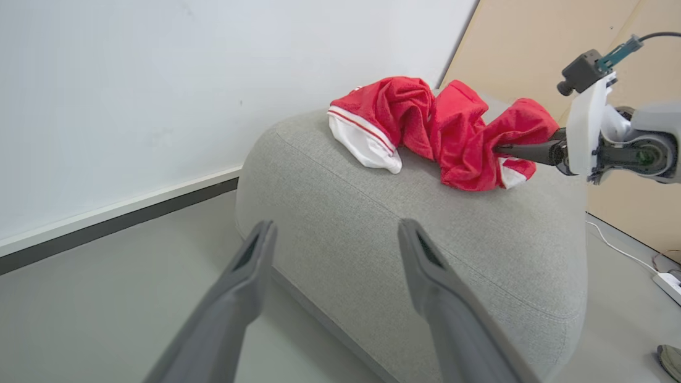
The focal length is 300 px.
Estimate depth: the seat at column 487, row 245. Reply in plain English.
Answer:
Around 15.1 inches.
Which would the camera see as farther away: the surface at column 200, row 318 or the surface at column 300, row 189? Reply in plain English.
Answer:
The surface at column 300, row 189.
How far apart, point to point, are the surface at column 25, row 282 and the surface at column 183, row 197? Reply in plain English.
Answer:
They're about 13.1 inches apart.
